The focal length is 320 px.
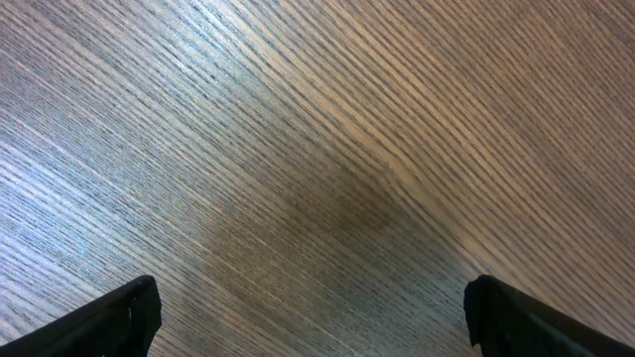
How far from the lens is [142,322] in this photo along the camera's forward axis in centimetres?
8.6

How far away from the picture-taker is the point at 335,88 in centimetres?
11.6

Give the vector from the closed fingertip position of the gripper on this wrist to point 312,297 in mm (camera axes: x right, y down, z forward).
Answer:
(-2, 12, 30)

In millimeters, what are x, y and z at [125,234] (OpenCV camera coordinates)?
(-71, 20, 117)

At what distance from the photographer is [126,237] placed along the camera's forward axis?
0.117 m

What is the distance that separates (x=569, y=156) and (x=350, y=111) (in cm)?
8.9

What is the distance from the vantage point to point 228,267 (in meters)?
0.121

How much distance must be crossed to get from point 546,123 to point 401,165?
60 mm

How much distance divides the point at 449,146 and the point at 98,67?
0.129 meters

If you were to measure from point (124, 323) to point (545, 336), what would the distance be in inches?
3.76

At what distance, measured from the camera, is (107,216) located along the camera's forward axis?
11.5cm

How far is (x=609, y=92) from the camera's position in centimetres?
12.5

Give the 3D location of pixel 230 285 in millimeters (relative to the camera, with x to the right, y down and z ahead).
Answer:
(-34, 40, 122)

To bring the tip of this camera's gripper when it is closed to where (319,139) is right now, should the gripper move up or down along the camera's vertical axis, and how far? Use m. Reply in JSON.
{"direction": "up", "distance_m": 0.048}

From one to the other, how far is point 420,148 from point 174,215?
94 millimetres

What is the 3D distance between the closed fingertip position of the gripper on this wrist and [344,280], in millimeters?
32

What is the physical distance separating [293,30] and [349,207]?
6.7 centimetres

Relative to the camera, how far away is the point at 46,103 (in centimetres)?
11.0

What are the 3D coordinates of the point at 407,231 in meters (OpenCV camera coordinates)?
(0.034, 0.020, 0.125)

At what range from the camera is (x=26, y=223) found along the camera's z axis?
0.372ft

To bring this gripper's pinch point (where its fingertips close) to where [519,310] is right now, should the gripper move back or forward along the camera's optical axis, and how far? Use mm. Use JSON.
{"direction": "back", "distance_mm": 21}

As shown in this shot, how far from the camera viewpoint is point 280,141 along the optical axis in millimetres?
117
